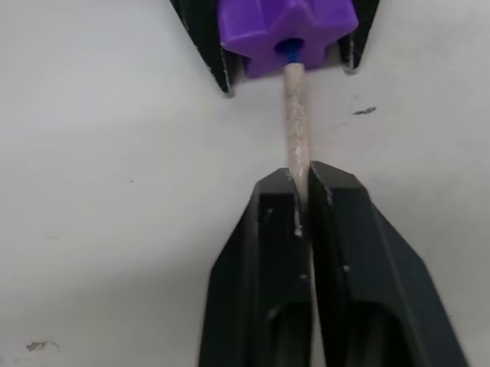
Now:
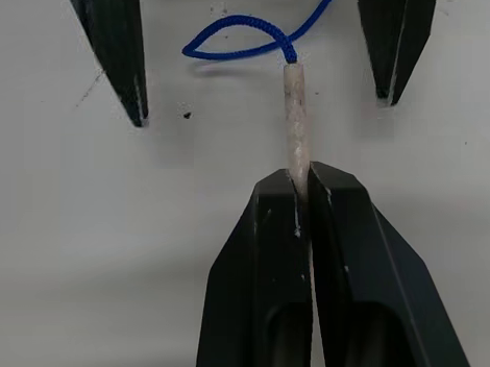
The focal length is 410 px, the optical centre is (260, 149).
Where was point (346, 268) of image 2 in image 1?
on the gripper
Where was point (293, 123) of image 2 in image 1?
moved
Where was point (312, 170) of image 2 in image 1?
on the gripper
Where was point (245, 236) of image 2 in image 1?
on the gripper
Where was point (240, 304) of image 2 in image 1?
on the gripper
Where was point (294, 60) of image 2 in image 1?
on the gripper
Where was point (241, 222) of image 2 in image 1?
on the gripper
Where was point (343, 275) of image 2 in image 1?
on the gripper
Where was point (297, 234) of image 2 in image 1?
on the gripper
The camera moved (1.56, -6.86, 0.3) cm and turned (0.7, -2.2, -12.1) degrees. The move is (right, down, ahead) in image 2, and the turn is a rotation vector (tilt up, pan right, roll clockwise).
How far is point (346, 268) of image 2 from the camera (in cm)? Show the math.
Match in image 1: it moves with the camera, so can't triangulate
Depth by eye ≈ 6.3 cm
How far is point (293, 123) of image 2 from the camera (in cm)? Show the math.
Match in image 1: it moved, so can't triangulate
Depth by eye ≈ 10.5 cm
